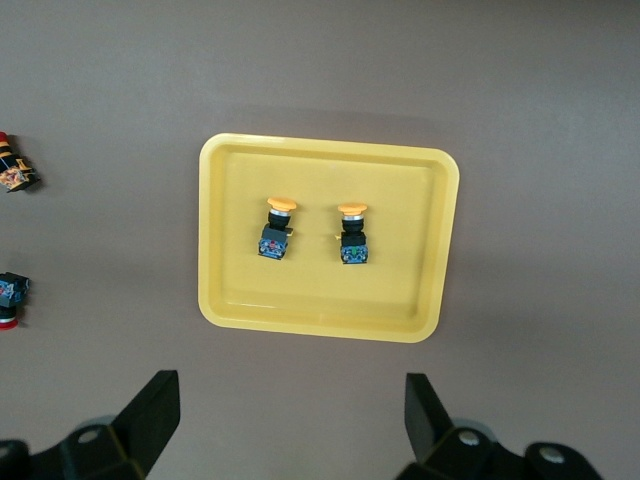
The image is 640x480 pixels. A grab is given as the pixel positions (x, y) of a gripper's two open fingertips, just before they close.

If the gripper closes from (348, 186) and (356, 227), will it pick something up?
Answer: No

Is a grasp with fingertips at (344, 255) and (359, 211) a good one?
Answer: No

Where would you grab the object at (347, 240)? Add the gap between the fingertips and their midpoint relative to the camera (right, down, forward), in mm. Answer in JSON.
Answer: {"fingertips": [[333, 232], [371, 231]], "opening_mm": 52, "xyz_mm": [41, -13, 531]}

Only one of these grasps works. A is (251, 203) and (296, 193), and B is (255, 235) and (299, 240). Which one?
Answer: B

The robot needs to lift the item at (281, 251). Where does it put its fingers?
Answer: [[259, 222], [300, 232]]

